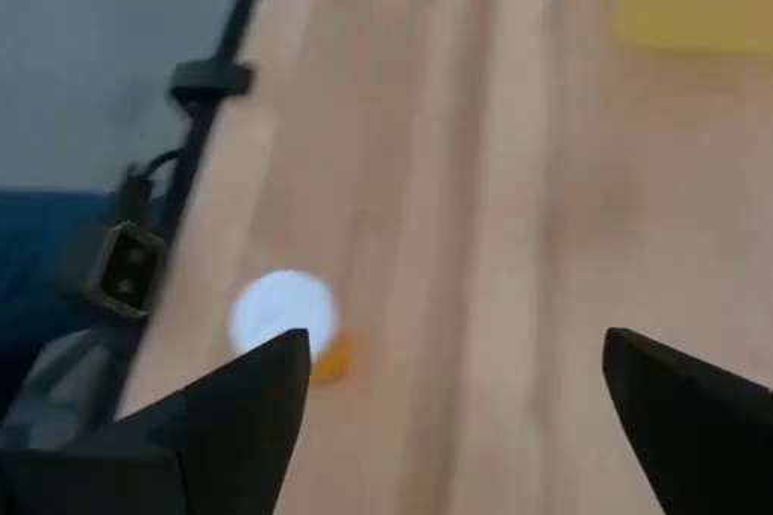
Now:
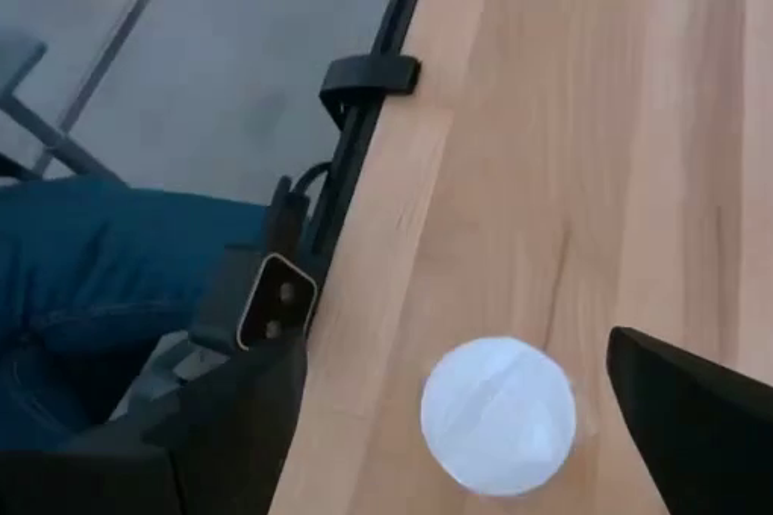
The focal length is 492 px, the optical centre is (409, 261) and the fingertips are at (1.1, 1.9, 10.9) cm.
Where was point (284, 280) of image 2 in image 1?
[131, 247]
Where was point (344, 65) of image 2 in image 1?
[189, 68]
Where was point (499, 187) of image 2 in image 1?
[315, 173]
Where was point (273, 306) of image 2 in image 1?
[125, 267]
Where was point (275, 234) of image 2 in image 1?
[121, 211]
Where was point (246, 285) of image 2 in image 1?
[97, 249]
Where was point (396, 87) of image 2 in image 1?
[233, 89]
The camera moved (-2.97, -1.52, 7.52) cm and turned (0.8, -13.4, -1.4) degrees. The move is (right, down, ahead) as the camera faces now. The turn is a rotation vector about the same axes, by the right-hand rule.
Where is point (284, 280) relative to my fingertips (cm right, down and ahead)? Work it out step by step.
Match in image 1: (131, 247)
Lens distortion: small
With the camera's turn undone = (131, 247) rotated by (-0.8, 13.4, 1.4) degrees = (268, 250)
Parallax in y = 250 - 280 = -30 px
Pixels from centre = 250 - 261 = -11 px
Depth = (focal length * move down - pixels from centre * move ahead) / parallax = (492 * (-1.52) - (-11) * 7.52) / (-30) = (-747.84 - (-82.72)) / (-30) = -665.12 / (-30) = 22.2 cm
Right of the camera = (x - centre x) * depth / focal length = (284 - 409) * 22.2 / 492 = -5.6 cm
Down from the camera = (y - centre y) * depth / focal length = (280 - 261) * 22.2 / 492 = 0.9 cm
Offset = (right, down, depth) - fingertips = (-5.6, 0.9, 22.2) - (1.1, 1.9, 10.9) = (-6.7, -1.0, 11.3) cm
If I closed now, would that point be between the fingertips? no
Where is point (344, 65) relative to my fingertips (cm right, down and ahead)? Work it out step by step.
Match in image 1: (189, 68)
Lens distortion: small, but the point shifts too little to triangulate reliably
Depth by eye ~ 30.1 cm
Right of the camera = (x - centre x) * depth / focal length = (344 - 409) * 30.1 / 492 = -4.0 cm
Down from the camera = (y - centre y) * depth / focal length = (65 - 261) * 30.1 / 492 = -12.0 cm
Offset = (right, down, depth) - fingertips = (-4.0, -12.0, 30.1) - (1.1, 1.9, 10.9) = (-5.1, -13.9, 19.2) cm
If I closed now, would that point be between the fingertips? no
